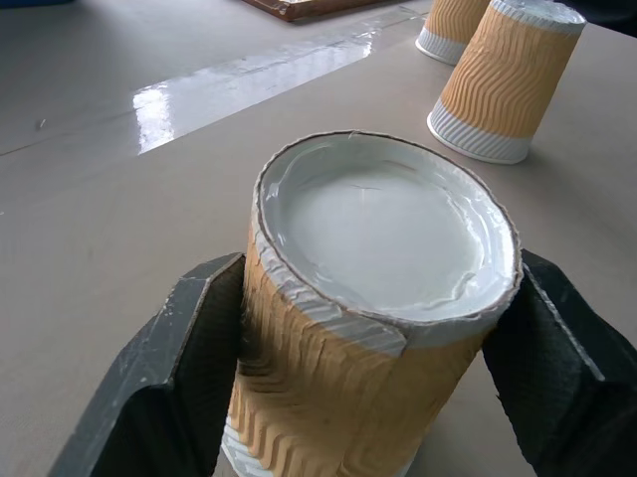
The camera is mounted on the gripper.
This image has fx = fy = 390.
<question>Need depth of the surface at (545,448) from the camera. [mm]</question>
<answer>66</answer>
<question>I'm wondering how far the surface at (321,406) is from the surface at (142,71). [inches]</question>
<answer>10.9</answer>
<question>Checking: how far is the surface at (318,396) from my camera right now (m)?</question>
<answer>0.073</answer>
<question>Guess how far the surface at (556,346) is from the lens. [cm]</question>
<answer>6.5</answer>
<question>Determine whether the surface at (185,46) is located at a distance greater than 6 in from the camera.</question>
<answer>Yes.</answer>
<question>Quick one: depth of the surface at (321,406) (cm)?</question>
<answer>7.5</answer>
